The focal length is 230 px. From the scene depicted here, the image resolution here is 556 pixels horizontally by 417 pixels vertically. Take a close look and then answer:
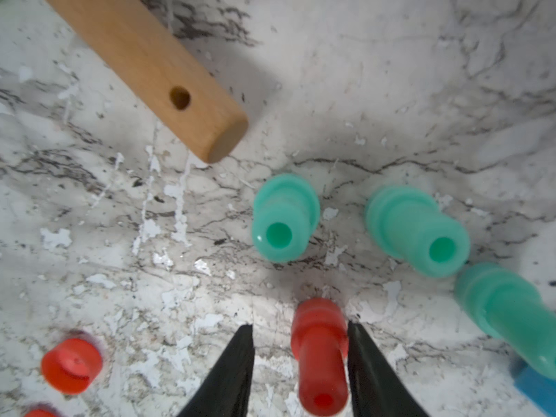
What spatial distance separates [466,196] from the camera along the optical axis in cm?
9.7

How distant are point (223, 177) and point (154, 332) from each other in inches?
3.45

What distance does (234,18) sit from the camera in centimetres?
9.1

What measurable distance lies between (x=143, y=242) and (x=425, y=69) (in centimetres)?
14.2

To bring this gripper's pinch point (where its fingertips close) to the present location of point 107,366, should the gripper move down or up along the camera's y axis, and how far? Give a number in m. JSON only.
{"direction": "down", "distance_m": 0.031}

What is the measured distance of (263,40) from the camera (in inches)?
3.61

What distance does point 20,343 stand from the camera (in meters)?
0.14

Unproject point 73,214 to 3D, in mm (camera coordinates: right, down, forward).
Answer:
(-96, 3, 117)

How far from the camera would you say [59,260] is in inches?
4.88

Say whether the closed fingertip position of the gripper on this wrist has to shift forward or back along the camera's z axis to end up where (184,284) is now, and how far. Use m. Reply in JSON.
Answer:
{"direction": "forward", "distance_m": 0.025}

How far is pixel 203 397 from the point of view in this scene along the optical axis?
6.4 cm

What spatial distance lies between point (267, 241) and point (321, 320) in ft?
0.17

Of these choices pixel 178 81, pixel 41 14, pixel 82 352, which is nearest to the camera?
pixel 178 81

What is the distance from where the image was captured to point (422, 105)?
91 millimetres

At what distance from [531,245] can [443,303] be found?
0.149ft

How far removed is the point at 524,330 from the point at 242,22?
148mm

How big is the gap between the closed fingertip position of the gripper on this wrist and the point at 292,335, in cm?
1.0

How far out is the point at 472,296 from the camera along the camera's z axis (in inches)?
3.73

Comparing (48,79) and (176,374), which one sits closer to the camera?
(48,79)

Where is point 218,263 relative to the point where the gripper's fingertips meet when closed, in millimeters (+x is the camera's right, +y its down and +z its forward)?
(-36, -25, 20)

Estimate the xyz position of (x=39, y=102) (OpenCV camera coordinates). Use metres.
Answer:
(-0.101, -0.042, 0.107)

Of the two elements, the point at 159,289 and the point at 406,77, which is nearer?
the point at 406,77

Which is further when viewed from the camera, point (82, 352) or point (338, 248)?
point (82, 352)

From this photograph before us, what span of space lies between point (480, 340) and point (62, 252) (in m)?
0.21

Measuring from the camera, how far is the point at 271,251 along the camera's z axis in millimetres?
71

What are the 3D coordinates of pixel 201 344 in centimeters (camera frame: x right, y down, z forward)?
(-4.0, 6.7, 12.7)

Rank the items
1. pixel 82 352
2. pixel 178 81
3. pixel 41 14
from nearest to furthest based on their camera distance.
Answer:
pixel 178 81 → pixel 41 14 → pixel 82 352
